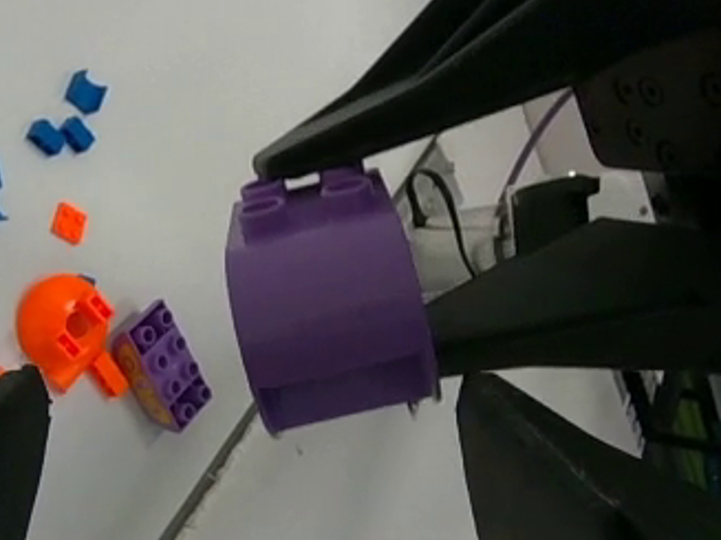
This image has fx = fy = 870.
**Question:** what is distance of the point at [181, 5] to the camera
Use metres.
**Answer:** 0.500 m

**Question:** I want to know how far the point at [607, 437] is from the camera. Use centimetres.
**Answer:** 106.7 cm

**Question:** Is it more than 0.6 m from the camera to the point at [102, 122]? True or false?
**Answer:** false

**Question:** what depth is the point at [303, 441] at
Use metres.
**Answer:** 0.546 m

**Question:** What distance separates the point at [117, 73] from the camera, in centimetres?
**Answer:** 45.0 cm

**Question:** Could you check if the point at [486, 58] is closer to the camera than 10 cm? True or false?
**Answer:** false

